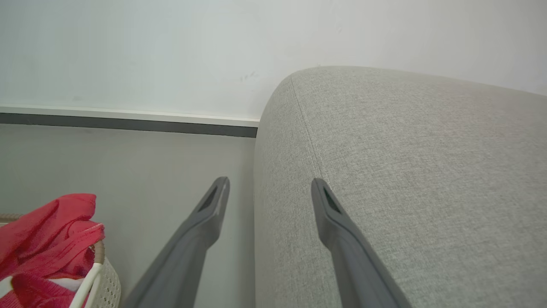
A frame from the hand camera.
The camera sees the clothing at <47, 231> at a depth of 10.3 inches.
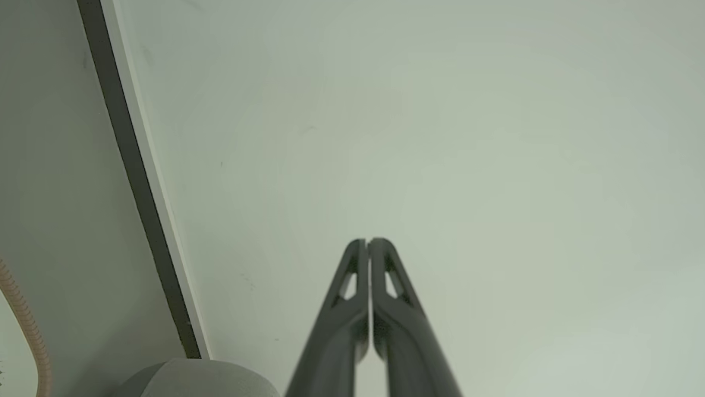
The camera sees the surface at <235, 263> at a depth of 32.9 inches.
